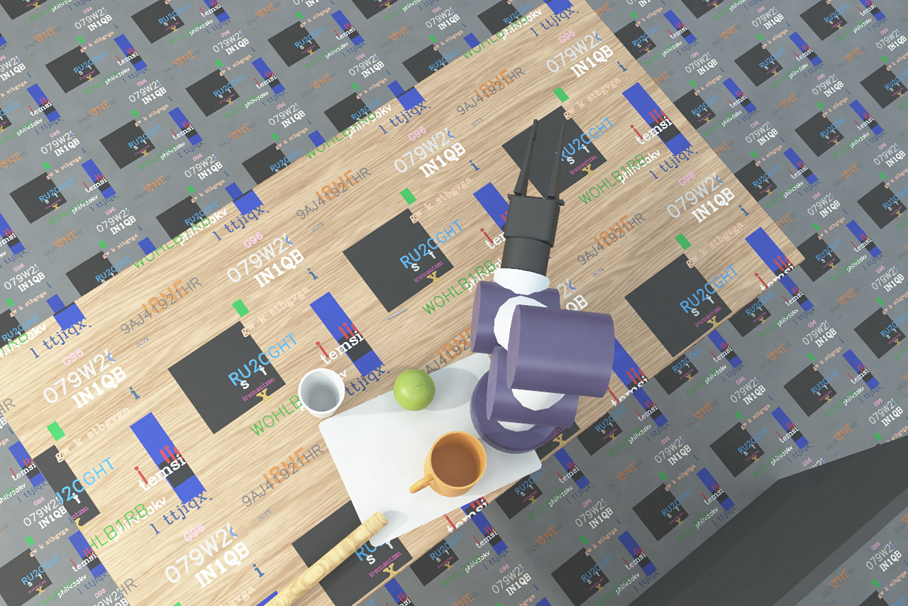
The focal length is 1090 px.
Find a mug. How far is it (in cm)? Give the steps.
Location: (452, 465)
Edges: (439, 494), (471, 434)
Span in pixels = sqrt((471 - 439)**2 + (494 - 434)**2) = 68 px
Physical span ~ 10.1 cm
Depth = focal length * physical span / span in pixels = 1090 * 10.1 / 68 = 161.9 cm
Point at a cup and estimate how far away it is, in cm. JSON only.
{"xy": [321, 392], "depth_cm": 171.8}
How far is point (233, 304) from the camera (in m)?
1.748
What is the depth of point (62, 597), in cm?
229.5
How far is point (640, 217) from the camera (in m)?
1.864
